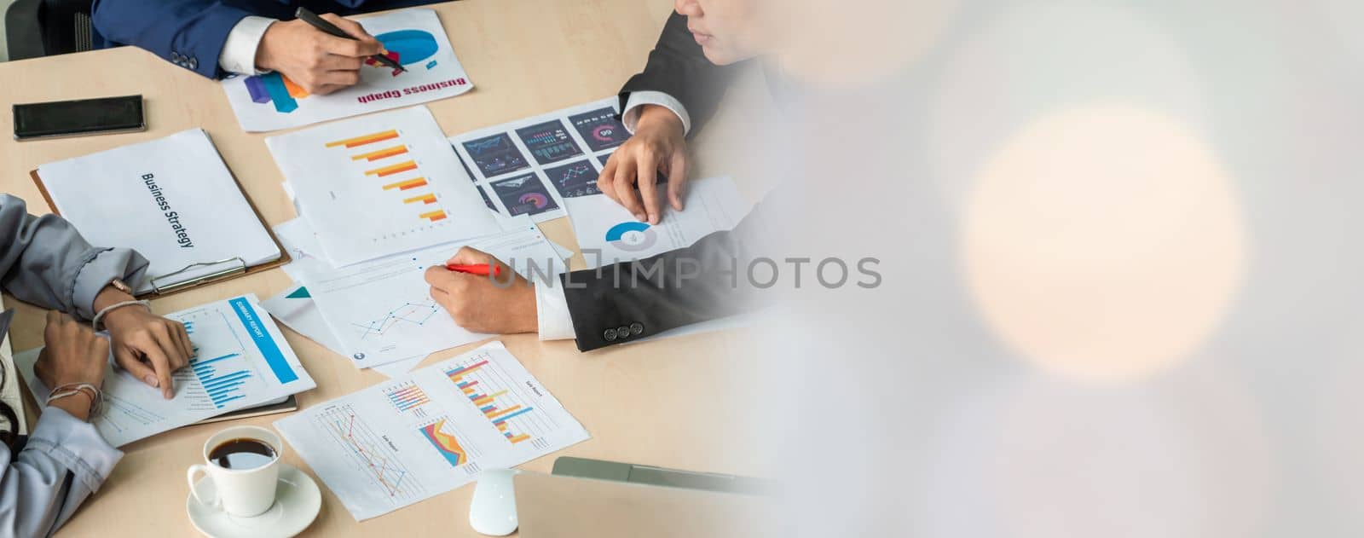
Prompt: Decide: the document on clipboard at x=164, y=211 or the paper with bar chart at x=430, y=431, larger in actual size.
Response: document on clipboard

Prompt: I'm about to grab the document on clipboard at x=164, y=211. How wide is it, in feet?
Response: 0.7

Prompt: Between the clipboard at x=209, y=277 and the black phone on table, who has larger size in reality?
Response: clipboard

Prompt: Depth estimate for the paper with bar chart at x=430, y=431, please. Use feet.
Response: 4.7

